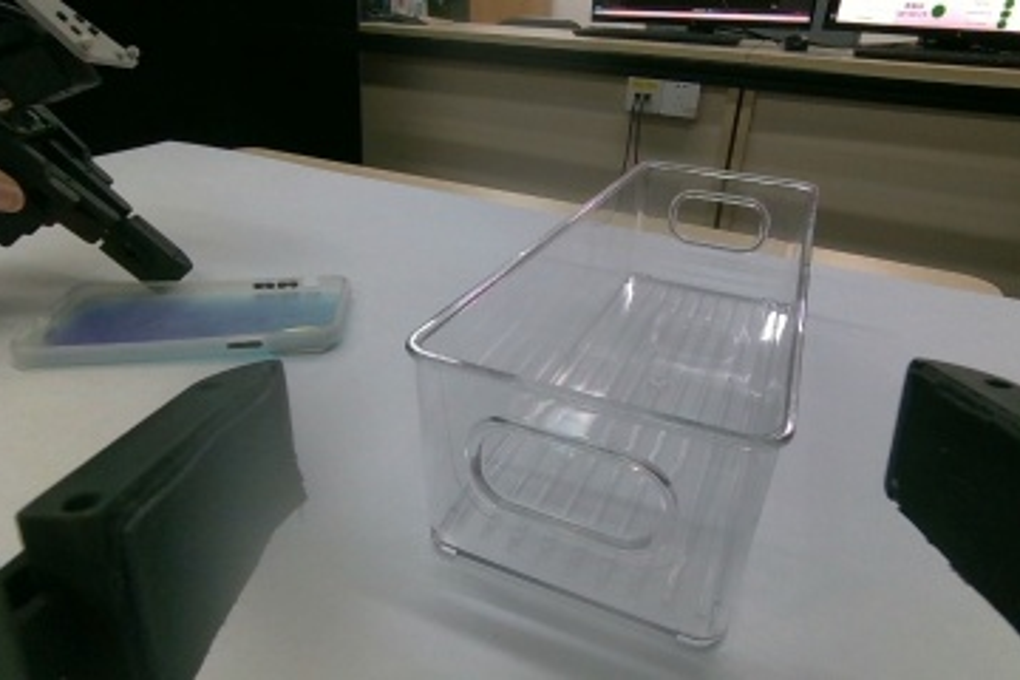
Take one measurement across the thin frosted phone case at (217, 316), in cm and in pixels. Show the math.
Actual size ≈ 15.1 cm
Edges: (31, 327), (345, 310)
Apparent size = √((345 - 31)² + (327 - 310)²) = 314 px
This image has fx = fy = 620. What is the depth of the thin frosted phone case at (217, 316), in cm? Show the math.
Distance from the camera = focal length × actual size / apparent size = 620 × 15.1 / 314 = 29.8 cm
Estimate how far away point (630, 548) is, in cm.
16.1
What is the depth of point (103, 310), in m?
0.32
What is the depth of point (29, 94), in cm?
29.1
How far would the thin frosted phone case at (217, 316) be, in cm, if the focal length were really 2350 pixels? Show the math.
Distance from the camera = focal length × actual size / apparent size = 2350 × 15.1 / 314 = 113.0 cm
